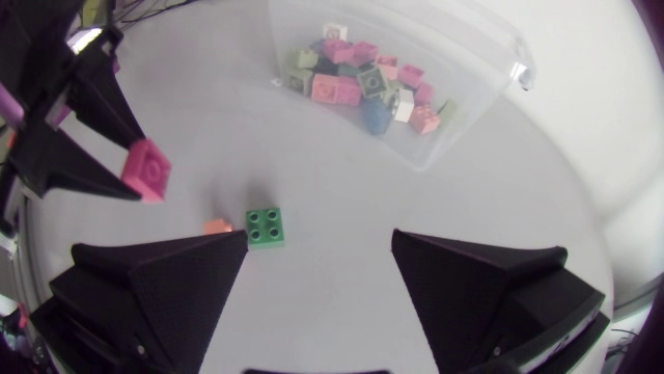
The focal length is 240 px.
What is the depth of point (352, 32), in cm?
17.9
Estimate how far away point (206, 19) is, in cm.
46.3
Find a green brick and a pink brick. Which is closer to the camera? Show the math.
Green brick: at (265, 228), depth ~ 19.5 cm
Pink brick: at (145, 169), depth ~ 11.9 cm
Comparison: 11.9 < 19.5
Answer: pink brick
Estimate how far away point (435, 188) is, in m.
0.254
